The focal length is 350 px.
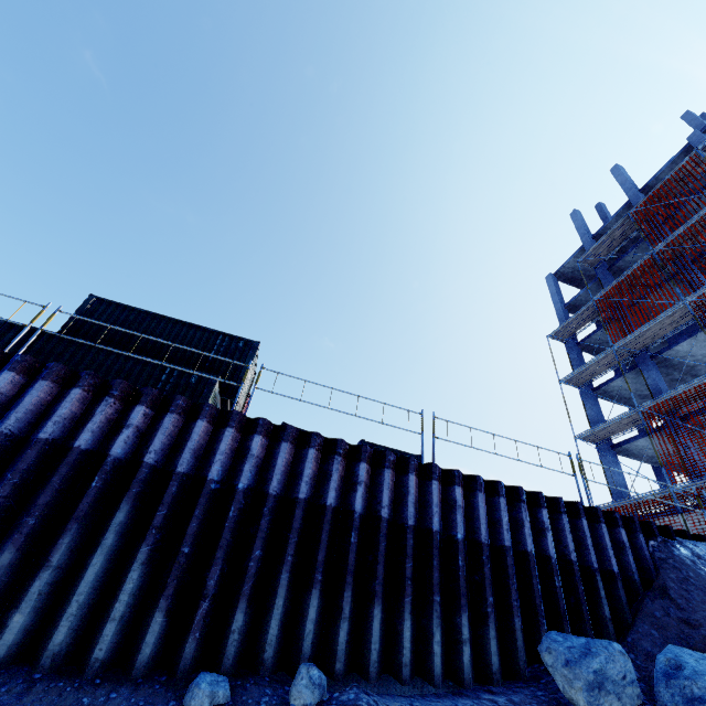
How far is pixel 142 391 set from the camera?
6.14 meters

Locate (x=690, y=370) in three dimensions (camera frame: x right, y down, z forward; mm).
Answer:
(19556, 992, 20484)

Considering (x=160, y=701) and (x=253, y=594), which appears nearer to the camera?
(x=160, y=701)

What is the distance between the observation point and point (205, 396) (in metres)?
10.2

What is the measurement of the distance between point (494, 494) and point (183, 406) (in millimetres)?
6273

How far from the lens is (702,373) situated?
20.6m

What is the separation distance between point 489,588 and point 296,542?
345 centimetres

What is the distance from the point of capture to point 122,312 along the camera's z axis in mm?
12500

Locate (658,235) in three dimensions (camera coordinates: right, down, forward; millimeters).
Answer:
(18483, -7119, 21391)

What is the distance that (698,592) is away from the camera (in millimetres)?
6562

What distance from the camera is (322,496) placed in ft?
20.1

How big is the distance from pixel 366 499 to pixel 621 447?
21.0m

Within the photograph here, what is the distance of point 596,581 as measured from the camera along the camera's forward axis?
679 centimetres

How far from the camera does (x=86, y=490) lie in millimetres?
5086

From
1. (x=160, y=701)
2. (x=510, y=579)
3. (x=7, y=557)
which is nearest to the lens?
(x=160, y=701)

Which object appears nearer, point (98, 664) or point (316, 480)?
point (98, 664)

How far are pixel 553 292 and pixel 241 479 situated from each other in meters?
31.1

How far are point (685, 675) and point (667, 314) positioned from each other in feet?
61.5

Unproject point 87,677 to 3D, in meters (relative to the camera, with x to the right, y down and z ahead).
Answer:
(-3.07, 3.76, 4.08)

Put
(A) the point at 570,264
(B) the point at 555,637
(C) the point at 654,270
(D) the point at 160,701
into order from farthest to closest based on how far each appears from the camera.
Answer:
(A) the point at 570,264
(C) the point at 654,270
(B) the point at 555,637
(D) the point at 160,701

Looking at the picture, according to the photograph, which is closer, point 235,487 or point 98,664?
point 98,664

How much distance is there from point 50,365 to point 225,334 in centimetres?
736

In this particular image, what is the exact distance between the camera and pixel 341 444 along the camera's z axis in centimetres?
670
